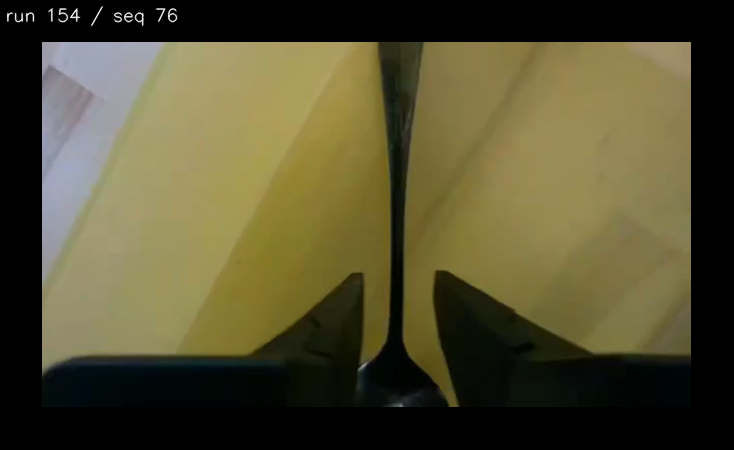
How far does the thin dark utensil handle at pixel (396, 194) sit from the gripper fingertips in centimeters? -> 3.8 centimeters
